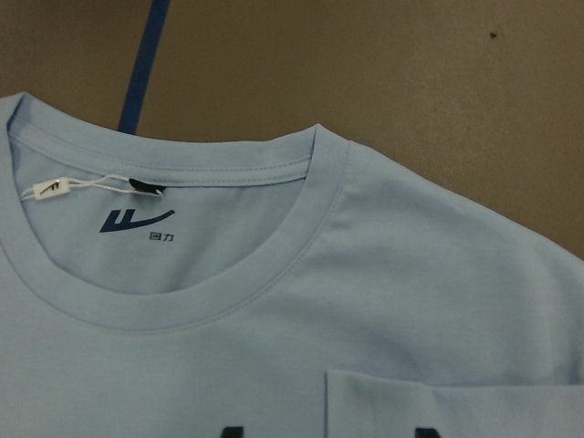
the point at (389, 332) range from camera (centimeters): 19
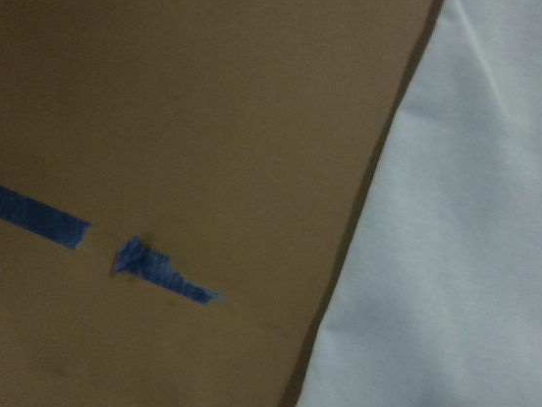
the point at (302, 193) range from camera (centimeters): 15
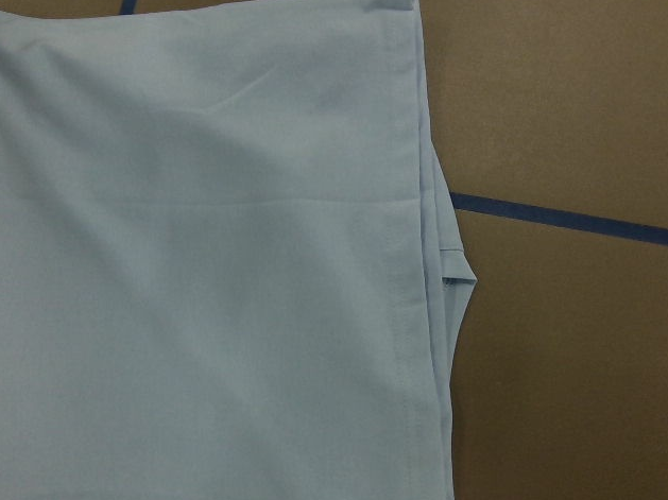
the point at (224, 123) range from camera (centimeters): 31
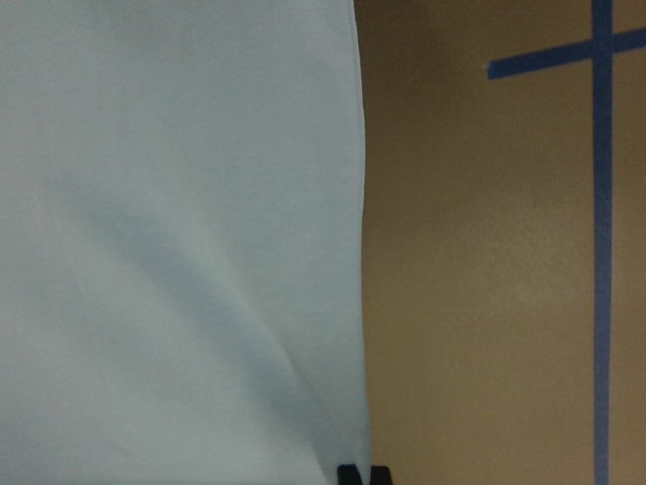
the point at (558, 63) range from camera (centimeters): 24
